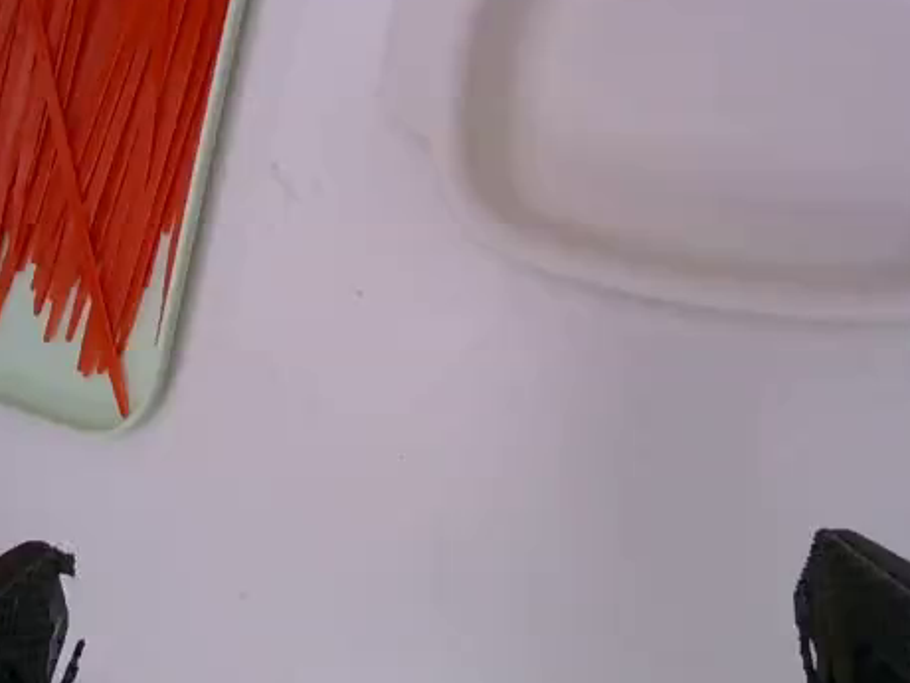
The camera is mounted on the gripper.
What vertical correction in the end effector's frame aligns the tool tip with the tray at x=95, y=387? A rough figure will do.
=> 5 inches down.
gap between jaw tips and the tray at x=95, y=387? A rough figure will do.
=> 12 inches.
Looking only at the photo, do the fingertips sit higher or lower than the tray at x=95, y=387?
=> Lower.
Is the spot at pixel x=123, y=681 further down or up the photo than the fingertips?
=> Down.
